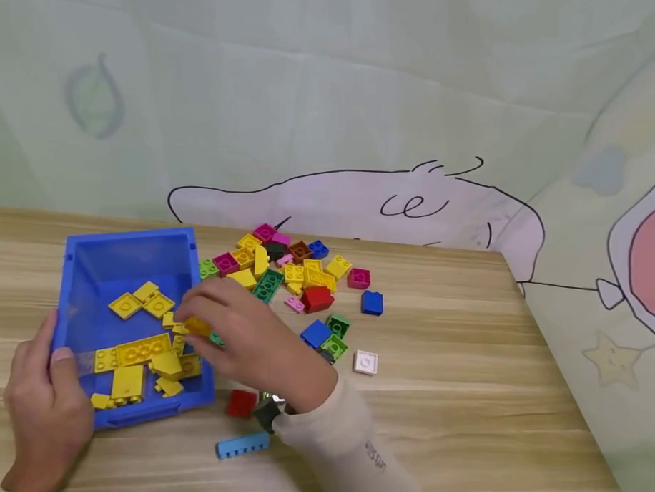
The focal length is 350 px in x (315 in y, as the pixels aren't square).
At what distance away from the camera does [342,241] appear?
0.665 metres

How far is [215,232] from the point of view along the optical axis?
23.61 inches

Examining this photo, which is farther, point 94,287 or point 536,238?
point 536,238

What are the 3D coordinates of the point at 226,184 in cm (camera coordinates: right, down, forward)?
(-15.5, -10.6, 52.9)

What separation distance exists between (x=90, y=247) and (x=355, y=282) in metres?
0.404

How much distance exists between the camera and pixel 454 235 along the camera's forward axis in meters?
0.699

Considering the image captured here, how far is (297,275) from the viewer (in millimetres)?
563

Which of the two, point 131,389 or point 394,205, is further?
point 394,205

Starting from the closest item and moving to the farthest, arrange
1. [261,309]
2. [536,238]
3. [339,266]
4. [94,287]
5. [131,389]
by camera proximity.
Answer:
[261,309]
[131,389]
[94,287]
[339,266]
[536,238]

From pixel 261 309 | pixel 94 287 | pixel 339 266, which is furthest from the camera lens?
pixel 339 266

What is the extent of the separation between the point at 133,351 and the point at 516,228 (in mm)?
696

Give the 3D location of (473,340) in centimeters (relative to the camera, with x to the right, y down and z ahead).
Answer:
(23.9, 17.3, 59.7)

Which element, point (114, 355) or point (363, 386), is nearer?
point (114, 355)

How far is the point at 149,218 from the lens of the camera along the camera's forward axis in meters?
0.557

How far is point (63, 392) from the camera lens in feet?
0.979

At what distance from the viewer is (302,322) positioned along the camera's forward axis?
0.533 meters

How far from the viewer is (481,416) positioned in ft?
1.694

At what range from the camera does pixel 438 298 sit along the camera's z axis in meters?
0.636

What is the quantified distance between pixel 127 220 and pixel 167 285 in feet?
0.480

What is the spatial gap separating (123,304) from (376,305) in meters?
0.382

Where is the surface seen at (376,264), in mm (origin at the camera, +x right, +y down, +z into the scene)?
(90, 37, 653)

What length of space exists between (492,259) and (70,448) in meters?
0.745

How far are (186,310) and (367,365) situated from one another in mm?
304
